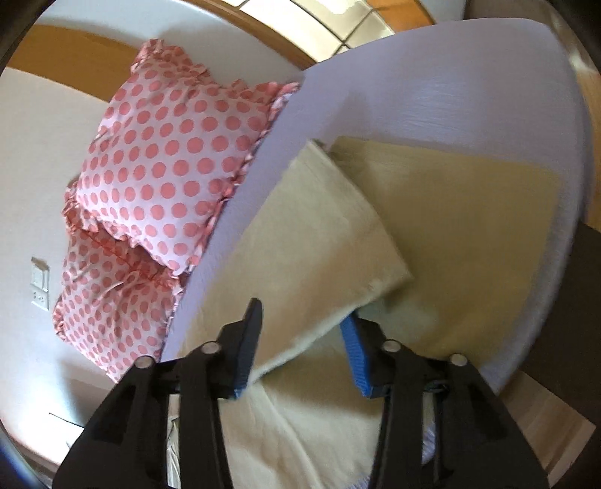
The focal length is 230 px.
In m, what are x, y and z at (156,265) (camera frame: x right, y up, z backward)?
(-0.389, -0.056, -0.536)

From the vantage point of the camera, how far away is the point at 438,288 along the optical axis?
94 millimetres

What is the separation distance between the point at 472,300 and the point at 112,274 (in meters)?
0.668

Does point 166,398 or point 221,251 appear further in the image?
point 221,251

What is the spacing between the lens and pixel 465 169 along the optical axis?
0.322 ft

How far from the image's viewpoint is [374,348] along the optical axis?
3.06 inches

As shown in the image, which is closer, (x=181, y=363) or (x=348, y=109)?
(x=181, y=363)

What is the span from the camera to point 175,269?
42.5 cm

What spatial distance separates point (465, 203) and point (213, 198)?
0.386m

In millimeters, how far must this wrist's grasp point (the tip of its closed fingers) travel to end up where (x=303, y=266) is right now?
45

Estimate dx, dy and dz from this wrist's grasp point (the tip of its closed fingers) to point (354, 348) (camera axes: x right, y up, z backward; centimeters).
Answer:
(2.1, -0.6, 4.2)

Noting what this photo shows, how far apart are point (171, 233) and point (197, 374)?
0.385 meters

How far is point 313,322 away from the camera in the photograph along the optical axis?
0.132 m

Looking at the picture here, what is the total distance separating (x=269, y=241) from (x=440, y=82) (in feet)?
0.697

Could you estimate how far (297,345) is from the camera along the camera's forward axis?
0.137 meters

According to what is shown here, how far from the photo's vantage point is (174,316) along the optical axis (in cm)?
43.9

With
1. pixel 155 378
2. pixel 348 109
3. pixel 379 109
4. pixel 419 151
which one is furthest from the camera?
pixel 348 109

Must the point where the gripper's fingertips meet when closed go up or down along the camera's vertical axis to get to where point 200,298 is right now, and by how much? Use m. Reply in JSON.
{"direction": "down", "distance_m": 0.049}

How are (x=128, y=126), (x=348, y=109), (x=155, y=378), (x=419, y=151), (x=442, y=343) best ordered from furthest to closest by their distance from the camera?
(x=128, y=126)
(x=348, y=109)
(x=419, y=151)
(x=442, y=343)
(x=155, y=378)

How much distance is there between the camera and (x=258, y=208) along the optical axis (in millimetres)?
276

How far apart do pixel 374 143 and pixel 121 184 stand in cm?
43.7

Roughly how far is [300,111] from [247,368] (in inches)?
13.20

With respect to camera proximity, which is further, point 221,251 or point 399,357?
point 221,251

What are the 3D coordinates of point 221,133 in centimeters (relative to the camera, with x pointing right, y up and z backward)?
(-13.7, 19.3, -35.2)

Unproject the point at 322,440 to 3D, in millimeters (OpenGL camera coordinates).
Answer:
(13, -117, -101)

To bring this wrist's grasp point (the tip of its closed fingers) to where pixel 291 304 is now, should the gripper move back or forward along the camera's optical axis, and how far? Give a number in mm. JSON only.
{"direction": "forward", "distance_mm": 34}

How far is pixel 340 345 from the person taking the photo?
0.125 m
